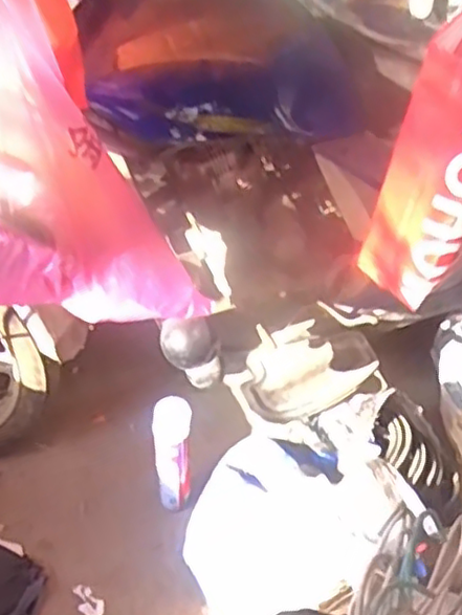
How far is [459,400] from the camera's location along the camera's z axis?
167.8 cm

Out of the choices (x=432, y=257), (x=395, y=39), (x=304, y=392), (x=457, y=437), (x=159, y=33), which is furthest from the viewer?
(x=457, y=437)

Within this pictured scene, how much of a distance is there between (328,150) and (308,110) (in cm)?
12.8

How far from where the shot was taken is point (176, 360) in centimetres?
101.3

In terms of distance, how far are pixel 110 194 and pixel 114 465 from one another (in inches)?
34.71

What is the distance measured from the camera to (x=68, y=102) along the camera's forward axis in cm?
78.4

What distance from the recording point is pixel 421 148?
2.622ft

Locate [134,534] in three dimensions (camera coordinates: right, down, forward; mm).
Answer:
(-209, 497, 1516)

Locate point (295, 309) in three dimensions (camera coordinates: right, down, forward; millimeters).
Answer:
(149, 7, 1588)

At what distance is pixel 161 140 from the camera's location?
1248 mm

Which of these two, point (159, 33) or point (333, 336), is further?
point (333, 336)

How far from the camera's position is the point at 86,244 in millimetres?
878

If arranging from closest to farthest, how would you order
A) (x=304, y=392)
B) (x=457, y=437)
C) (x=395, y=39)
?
(x=395, y=39) < (x=304, y=392) < (x=457, y=437)

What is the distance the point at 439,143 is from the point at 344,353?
2.659 ft

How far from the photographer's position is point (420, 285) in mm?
921

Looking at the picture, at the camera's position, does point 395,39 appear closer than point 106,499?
Yes

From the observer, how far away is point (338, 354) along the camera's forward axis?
1536 millimetres

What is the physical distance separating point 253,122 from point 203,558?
2.857ft

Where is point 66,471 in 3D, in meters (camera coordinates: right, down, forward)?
(-0.371, 0.376, 1.602)

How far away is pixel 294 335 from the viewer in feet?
5.161

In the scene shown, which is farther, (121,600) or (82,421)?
(82,421)

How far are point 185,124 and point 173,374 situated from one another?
27.45 inches

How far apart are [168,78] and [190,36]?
77 millimetres
